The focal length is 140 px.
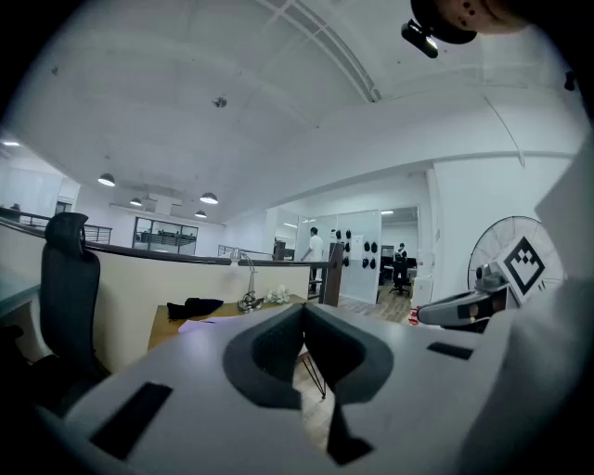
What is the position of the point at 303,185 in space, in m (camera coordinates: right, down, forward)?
(0.068, -0.899, 2.397)

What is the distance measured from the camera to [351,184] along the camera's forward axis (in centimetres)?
190.6

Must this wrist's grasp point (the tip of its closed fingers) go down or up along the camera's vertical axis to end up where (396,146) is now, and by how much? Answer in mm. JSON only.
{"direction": "up", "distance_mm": 1117}

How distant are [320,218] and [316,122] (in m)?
2.87

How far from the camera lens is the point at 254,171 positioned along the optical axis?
3.73 m

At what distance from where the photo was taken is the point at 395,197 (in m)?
2.95

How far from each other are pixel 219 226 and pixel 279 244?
11.143 ft

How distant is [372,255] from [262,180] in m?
3.44

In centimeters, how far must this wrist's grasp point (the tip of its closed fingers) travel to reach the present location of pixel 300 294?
125.3

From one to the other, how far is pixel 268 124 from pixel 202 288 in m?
3.06

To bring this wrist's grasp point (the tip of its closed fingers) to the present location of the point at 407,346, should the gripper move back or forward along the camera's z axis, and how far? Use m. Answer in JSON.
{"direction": "back", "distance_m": 0.067}

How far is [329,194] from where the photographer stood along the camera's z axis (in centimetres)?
433.8

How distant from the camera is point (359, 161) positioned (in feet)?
5.43

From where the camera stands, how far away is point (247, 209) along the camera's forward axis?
13.061 ft

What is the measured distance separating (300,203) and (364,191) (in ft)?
6.89

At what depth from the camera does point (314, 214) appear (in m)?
4.76

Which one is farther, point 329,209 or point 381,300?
point 329,209

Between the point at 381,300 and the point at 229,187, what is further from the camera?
the point at 229,187

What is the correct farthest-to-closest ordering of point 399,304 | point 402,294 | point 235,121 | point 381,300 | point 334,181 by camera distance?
point 402,294 > point 381,300 > point 399,304 > point 235,121 > point 334,181

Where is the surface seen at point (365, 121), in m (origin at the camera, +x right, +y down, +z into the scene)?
(0.959, -1.683, 1.620)

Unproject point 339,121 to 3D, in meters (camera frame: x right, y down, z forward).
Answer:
(0.679, -1.998, 1.988)

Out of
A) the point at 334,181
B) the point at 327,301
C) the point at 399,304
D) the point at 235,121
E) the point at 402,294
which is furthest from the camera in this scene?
the point at 402,294

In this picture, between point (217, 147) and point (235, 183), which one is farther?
point (235, 183)

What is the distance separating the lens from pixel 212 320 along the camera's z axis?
0.53m

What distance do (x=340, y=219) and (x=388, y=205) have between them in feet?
4.69

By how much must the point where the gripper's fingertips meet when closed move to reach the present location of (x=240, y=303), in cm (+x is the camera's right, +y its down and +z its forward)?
(-37.5, 37.0, 67.0)

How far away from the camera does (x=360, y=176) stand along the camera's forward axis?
167.4 centimetres
